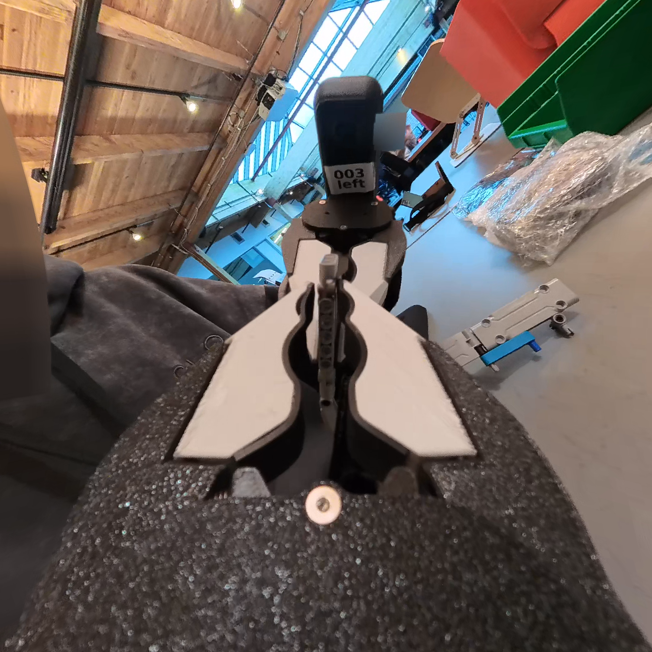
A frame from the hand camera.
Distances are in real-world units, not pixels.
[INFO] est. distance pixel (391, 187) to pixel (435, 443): 3.482m
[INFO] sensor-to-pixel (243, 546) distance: 0.048m
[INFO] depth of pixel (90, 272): 0.347m
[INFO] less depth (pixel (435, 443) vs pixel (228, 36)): pixel (435, 443)
